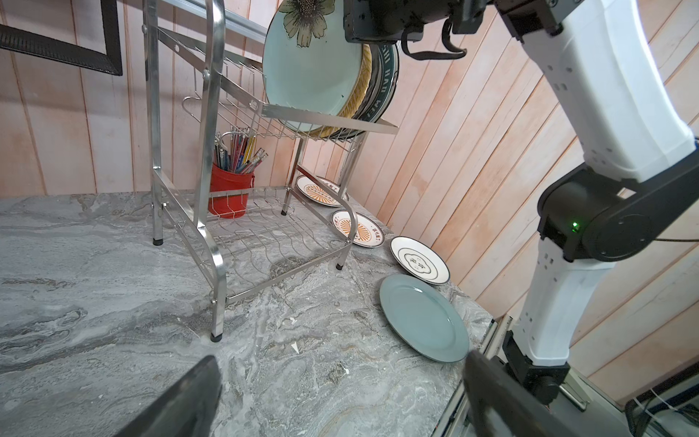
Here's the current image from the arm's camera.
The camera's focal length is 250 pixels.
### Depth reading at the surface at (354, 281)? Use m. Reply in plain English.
That's 0.590 metres.

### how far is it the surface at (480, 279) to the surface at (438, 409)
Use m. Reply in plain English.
Approximately 0.474 metres.

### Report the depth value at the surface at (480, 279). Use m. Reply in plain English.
I'd estimate 0.793 metres.

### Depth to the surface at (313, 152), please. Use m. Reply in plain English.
Close to 0.907 metres.

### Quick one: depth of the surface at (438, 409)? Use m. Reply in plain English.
0.418 metres.

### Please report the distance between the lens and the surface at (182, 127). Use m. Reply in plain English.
Depth: 0.576 metres.

